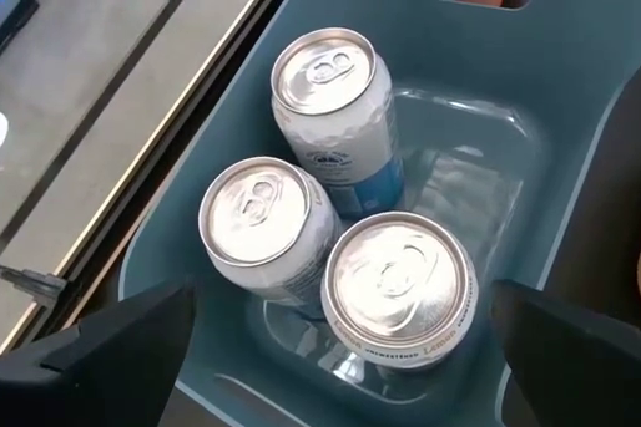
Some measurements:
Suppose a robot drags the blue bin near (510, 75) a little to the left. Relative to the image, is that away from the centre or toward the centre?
toward the centre
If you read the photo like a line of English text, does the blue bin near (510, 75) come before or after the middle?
after
